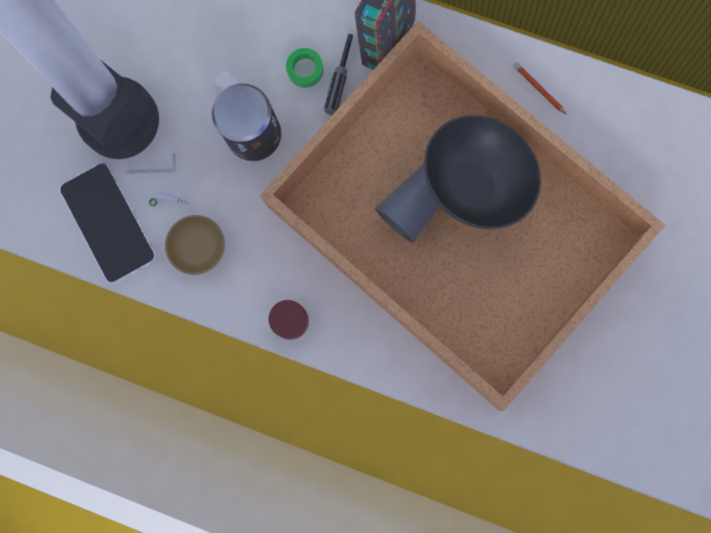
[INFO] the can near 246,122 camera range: 1.27 m.
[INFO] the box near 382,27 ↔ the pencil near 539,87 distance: 0.26 m.
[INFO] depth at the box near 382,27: 1.21 m.
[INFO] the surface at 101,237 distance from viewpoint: 1.36 m.
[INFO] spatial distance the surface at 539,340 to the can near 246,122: 0.46 m.
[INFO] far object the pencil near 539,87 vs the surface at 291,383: The surface at 291,383.
